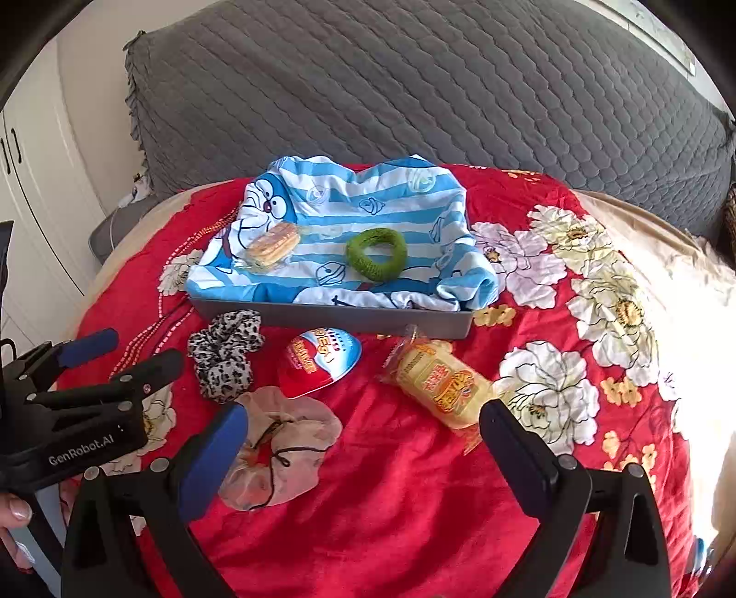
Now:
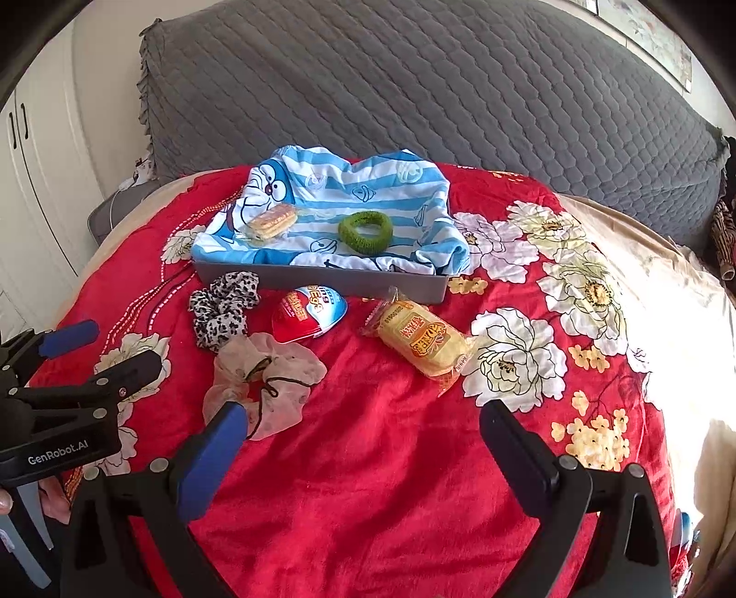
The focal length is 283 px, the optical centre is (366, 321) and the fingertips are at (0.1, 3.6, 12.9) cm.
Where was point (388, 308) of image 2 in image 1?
[406, 353]
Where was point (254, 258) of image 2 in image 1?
[253, 294]
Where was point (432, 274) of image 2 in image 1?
[455, 311]
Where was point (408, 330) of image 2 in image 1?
[431, 382]
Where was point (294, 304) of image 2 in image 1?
[301, 355]
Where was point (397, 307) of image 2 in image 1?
[417, 353]
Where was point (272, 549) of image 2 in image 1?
out of view
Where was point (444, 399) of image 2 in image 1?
[471, 455]
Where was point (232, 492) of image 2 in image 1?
[251, 556]
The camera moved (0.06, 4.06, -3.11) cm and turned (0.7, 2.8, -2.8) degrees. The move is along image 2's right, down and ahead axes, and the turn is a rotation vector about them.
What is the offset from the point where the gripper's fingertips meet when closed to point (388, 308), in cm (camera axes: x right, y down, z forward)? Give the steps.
In image 1: (406, 353)
Lens distortion: small
Without the rotation = (406, 353) rotated by (-0.7, -2.8, 2.8) degrees = (390, 358)
Disparity in y = 358 - 308 = 50 px
Pixels from centre = 358 - 321 = 37 px
Depth = (focal length * move down - pixels from centre * move ahead) / disparity = (283 * 4.06 - 37 * (-3.11)) / 50 = (1148.98 - (-115.07)) / 50 = 1264.05 / 50 = 25.3 cm
Right of the camera = (x - centre x) * depth / focal length = (388 - 366) * 25.3 / 283 = 2.0 cm
Down from the camera = (y - centre y) * depth / focal length = (308 - 321) * 25.3 / 283 = -1.2 cm
Offset = (right, down, depth) - fingertips = (2.0, -1.2, 25.3) - (0.1, 3.6, 12.9) = (1.9, -4.8, 12.4) cm
Is that point where the fingertips would close? no
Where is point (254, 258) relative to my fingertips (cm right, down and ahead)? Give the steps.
In image 1: (253, 294)
Lens distortion: too large to triangulate
Depth ~ 28.6 cm
Right of the camera ~ -12.2 cm
Down from the camera ~ -6.9 cm
Offset = (right, down, depth) - fingertips = (-12.2, -6.9, 28.6) - (0.1, 3.6, 12.9) = (-12.3, -10.5, 15.7) cm
Is that point where the fingertips would close? no
